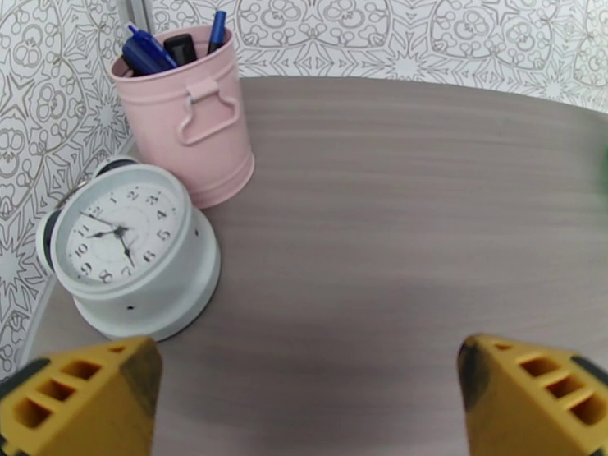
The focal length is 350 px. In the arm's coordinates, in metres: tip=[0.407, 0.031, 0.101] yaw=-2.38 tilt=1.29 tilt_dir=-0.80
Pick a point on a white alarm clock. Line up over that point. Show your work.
White alarm clock: pixel (127, 248)
Spot straight below the gripper: (310, 413)
Error right in the image ≈ -0.104 m
Error up in the image ≈ 0.077 m
Image right, in the arm's axes = (cos(yaw), sin(yaw)) = (cos(-2.38), sin(-2.38)) = (-0.724, -0.690)
Image up, in the arm's axes = (-sin(yaw), cos(yaw)) = (0.690, -0.724)
Move = error right × image right + error up × image up = -0.104 × (-0.724, -0.690) + 0.077 × (0.690, -0.724) = (0.128, 0.016) m
Goal = tip + move = (0.407, 0.031) + (0.128, 0.016) = (0.535, 0.047) m
Length of the move = √(0.128² + 0.016²) = 0.129 m
Lined up before the move (within 0.02 m)? 0.129 ≥ 0.02, so no
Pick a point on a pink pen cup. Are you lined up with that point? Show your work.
Pink pen cup: pixel (187, 122)
Spot straight below the gripper: (310, 413)
Error right in the image ≈ -0.073 m
Error up in the image ≈ 0.148 m
Image right, in the arm's axes = (cos(yaw), sin(yaw)) = (cos(-2.38), sin(-2.38)) = (-0.724, -0.690)
Image up, in the arm's axes = (-sin(yaw), cos(yaw)) = (0.690, -0.724)
Move = error right × image right + error up × image up = -0.073 × (-0.724, -0.690) + 0.148 × (0.690, -0.724) = (0.155, -0.057) m
Goal = tip + move = (0.407, 0.031) + (0.155, -0.057) = (0.562, -0.026) m
Length of the move = √(0.155² + (-0.057)²) = 0.165 m
Lined up (within 0.02 m)? 0.165 ≥ 0.02, so no
